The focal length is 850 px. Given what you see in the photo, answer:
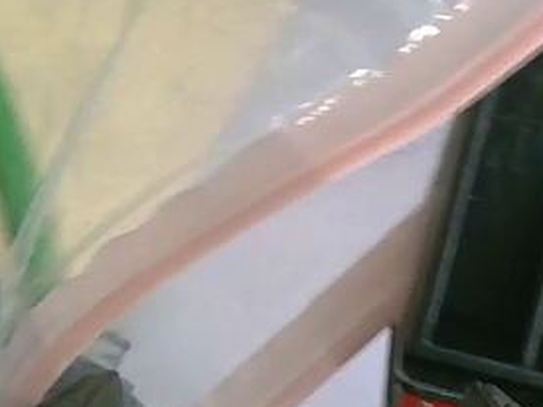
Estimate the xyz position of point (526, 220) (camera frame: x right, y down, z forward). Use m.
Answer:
(0.053, 0.003, 0.173)

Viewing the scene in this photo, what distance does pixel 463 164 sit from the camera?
17.2cm

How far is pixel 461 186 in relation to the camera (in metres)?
0.172

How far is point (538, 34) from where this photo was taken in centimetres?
15.3

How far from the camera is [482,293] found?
0.579 ft

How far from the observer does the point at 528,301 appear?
17.6 centimetres

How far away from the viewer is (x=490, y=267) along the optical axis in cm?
17.6

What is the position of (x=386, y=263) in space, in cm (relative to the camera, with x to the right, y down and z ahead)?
(2.5, 1.3, 18.2)

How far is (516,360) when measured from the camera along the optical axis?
17.7 centimetres

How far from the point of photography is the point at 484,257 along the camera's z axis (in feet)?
0.576

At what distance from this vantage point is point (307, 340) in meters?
0.187
